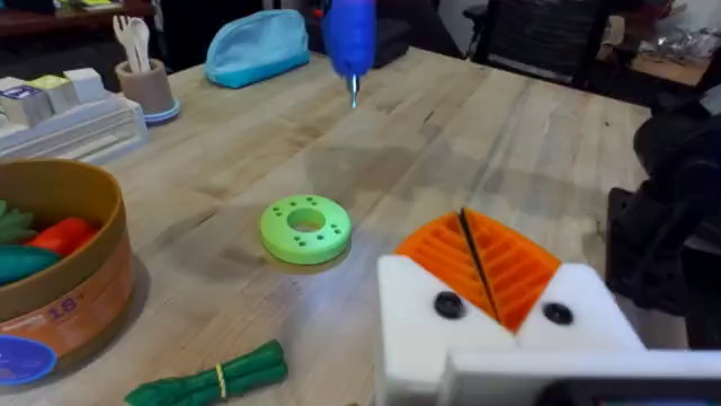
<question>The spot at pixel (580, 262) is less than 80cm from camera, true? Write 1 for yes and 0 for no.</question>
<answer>1</answer>
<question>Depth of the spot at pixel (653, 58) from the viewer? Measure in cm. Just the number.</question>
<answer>152.1</answer>
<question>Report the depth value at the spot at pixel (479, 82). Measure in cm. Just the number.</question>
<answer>82.3</answer>
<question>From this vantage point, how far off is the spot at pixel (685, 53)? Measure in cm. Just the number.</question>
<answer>156.0</answer>
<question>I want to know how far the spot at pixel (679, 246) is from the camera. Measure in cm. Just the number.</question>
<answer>39.5</answer>
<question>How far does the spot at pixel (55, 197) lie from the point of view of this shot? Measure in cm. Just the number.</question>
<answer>32.1</answer>
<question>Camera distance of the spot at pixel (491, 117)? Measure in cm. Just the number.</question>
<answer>69.4</answer>
